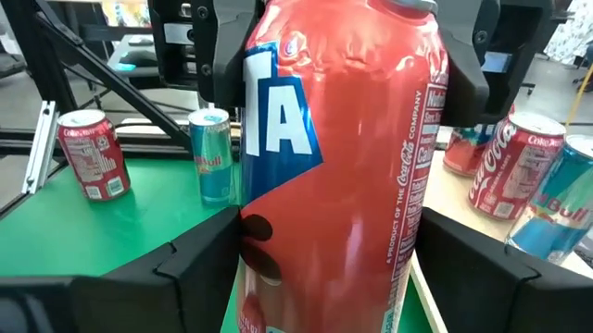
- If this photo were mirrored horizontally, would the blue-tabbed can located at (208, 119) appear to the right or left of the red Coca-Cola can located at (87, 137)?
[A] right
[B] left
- B
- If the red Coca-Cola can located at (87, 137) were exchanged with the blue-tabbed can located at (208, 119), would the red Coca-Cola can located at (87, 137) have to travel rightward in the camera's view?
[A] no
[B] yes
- B
